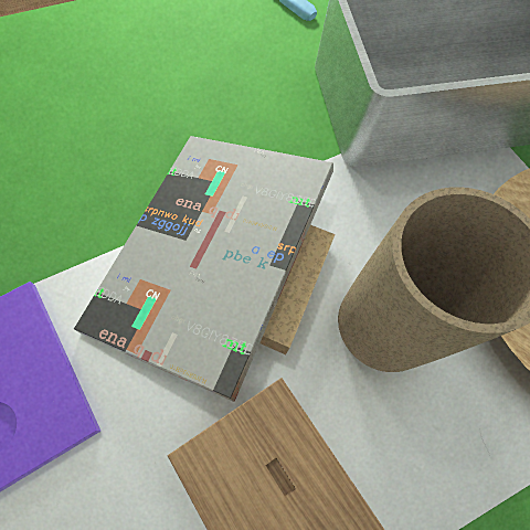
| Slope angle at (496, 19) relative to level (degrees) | 90 |
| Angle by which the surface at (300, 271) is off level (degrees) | 0 |
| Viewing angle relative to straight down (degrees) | 23 |
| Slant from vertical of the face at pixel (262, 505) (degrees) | 90 |
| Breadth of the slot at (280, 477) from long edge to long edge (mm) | 6 |
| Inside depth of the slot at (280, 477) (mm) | 4 |
